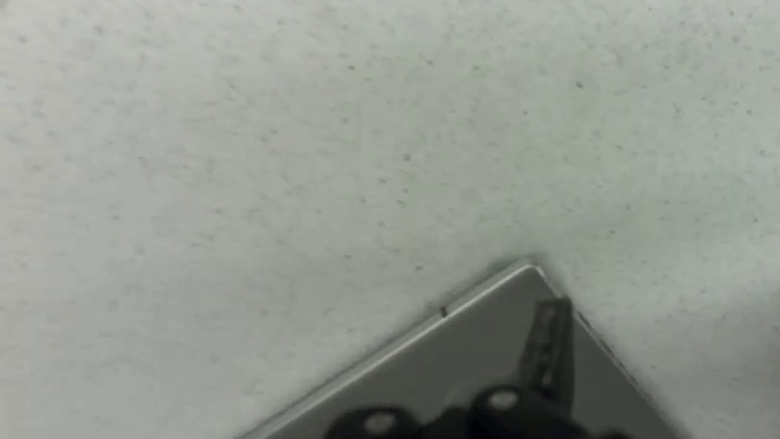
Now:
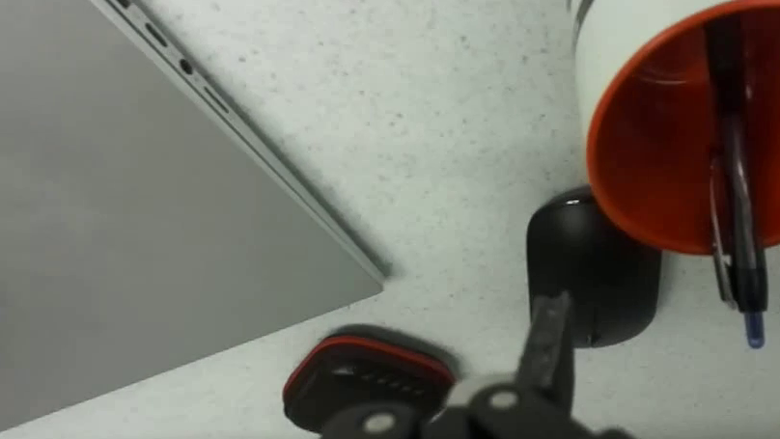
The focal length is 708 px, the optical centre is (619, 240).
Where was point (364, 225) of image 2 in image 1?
out of view
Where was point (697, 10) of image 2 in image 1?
out of view
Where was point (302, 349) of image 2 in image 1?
out of view
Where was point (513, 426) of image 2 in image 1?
on the gripper
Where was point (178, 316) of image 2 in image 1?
out of view
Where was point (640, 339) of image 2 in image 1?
out of view
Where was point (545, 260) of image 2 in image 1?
out of view
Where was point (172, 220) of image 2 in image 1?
out of view
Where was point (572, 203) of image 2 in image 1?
out of view
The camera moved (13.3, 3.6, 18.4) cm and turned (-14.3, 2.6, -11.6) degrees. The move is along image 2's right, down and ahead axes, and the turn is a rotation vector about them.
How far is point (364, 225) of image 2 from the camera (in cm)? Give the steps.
Match in image 1: out of view, so can't triangulate
Depth ≈ 32.0 cm
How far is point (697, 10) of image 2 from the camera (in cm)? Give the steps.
Match in image 1: out of view, so can't triangulate
Depth ≈ 16.0 cm
